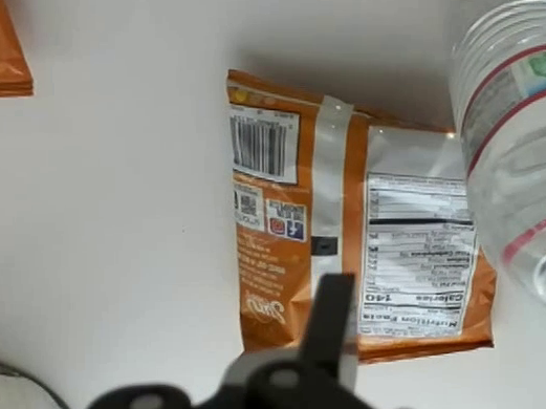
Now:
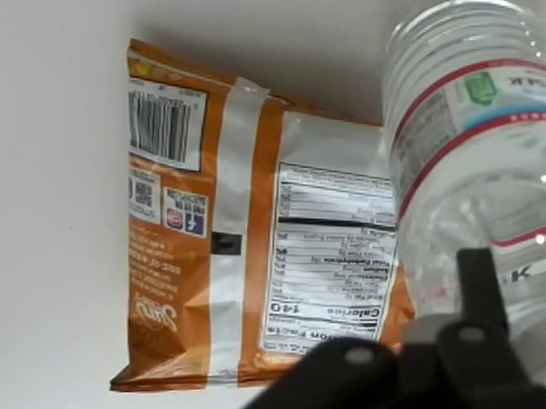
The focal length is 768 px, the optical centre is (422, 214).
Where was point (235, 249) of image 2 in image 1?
[332, 249]
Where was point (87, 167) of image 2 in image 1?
[197, 176]
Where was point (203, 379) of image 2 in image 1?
hidden
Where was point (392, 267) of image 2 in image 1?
[473, 257]
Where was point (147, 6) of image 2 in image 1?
[242, 37]
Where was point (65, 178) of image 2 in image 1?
[178, 187]
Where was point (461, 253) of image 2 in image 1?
moved
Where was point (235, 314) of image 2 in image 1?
hidden
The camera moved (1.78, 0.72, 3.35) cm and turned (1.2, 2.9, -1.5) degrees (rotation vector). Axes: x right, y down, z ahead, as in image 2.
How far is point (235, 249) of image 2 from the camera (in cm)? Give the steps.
Match in image 1: (332, 249)
Lens distortion: small
Without the rotation = (332, 249) rotated by (-1.2, -2.9, 1.5) degrees = (291, 263)
Shift in x = 291 - 235 = 56 px
Pixels from centre = 291 - 422 = -131 px
Depth = (focal length * move right - pixels from centre * move ahead) / shift = (768 * 1.78 - (-131) * 3.35) / 56 = (1367.04 - (-438.85)) / 56 = 1805.89 / 56 = 32.2 cm
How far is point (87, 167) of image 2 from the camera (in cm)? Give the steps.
Match in image 1: (197, 176)
Lens distortion: small
Without the rotation = (197, 176) rotated by (-1.2, -2.9, 1.5) degrees = (155, 185)
Shift in x = 155 - 87 = 68 px
Pixels from centre = 155 - 422 = -267 px
Depth = (focal length * move right - pixels from centre * move ahead) / shift = (768 * 1.78 - (-267) * 3.35) / 68 = (1367.04 - (-894.45)) / 68 = 2261.49 / 68 = 33.3 cm
